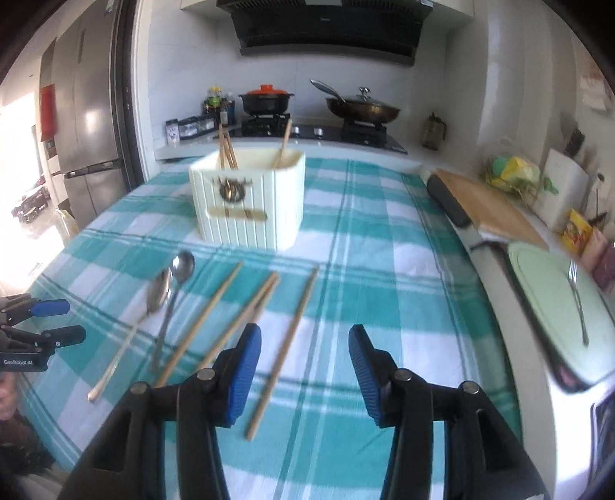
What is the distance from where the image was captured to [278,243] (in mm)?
345

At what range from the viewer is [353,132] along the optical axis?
82.6 cm

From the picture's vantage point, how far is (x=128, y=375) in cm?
18.2

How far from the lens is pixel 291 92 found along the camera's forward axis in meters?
1.02

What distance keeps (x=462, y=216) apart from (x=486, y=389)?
0.32m

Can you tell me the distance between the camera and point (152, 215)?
0.43 metres

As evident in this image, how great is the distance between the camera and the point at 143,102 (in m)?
0.59

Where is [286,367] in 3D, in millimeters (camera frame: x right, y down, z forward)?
(-16, 99, 216)

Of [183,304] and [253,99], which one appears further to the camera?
[253,99]

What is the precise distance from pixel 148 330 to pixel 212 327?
83 mm

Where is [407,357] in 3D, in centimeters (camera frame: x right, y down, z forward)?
(11.1, 9.8, 22.2)

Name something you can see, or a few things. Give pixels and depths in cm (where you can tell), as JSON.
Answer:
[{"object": "holder", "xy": [250, 200], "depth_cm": 30.2}, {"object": "fridge", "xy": [85, 146]}, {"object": "pot", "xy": [267, 98], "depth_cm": 79.2}, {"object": "fork", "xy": [577, 300]}, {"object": "pale green board", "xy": [538, 277]}, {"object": "pan", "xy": [361, 108], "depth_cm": 71.3}]

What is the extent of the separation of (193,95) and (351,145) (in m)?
0.87

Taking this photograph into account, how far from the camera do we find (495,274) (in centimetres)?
25.7

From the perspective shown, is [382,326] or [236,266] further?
[236,266]

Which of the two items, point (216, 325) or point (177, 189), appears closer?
point (216, 325)

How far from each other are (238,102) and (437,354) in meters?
1.44

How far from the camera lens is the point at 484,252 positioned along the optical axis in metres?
0.29
